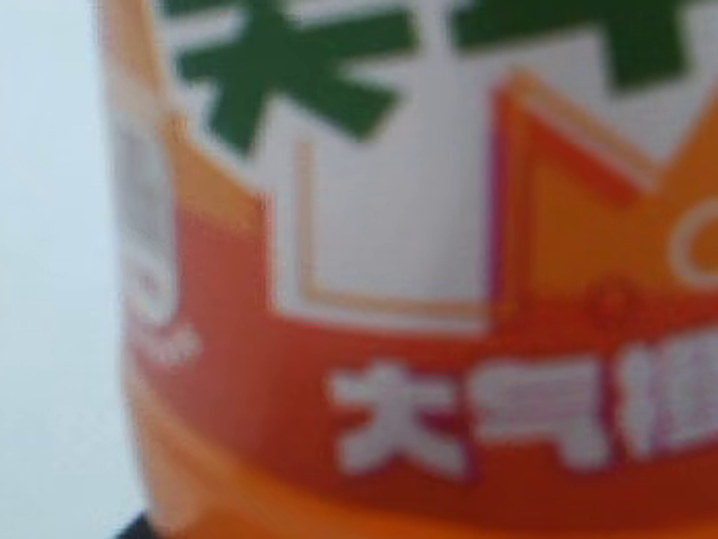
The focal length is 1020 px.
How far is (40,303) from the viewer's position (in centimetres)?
26.6

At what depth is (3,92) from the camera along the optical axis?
1.167ft

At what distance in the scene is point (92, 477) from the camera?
220 mm

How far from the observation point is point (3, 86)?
35.8cm

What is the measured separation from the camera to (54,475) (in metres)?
0.221
